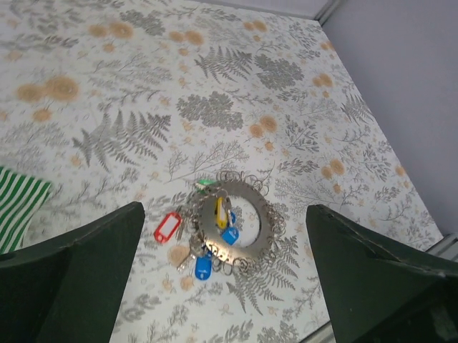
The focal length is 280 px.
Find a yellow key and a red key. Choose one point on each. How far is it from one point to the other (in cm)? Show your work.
Yellow key: pixel (222, 216), depth: about 42.6 cm
Red key: pixel (170, 223), depth: about 39.6 cm
Gap in the image plane: about 7.3 cm
Depth gap = 42.6 - 39.6 = 3.0 cm
Straight-line distance = sqrt(gap in the image plane^2 + depth gap^2) = sqrt(7.3^2 + 3.0^2) = 7.9 cm
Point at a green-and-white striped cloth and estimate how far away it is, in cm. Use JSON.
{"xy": [24, 193], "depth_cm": 31.3}
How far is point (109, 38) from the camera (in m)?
0.483
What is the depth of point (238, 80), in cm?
58.3
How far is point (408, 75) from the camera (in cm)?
71.8
